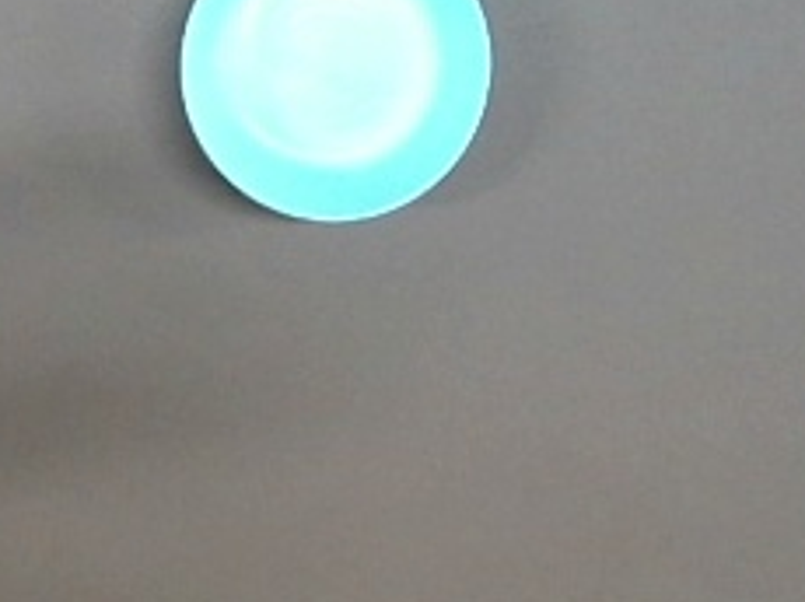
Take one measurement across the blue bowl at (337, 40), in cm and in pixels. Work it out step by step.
True size ≈ 12.1 cm
Edge pixels: (183, 64), (488, 64)
Apparent size = 488 - 183 = 305 px
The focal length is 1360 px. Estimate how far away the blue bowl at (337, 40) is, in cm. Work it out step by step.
Distance = focal length * true size / apparent size = 1360 * 12.1 / 305 = 54.0 cm
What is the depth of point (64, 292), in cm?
58.3
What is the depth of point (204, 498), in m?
0.604
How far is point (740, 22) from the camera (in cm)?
56.3
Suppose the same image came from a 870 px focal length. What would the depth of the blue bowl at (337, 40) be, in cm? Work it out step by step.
Distance = focal length * true size / apparent size = 870 * 12.1 / 305 = 34.5 cm
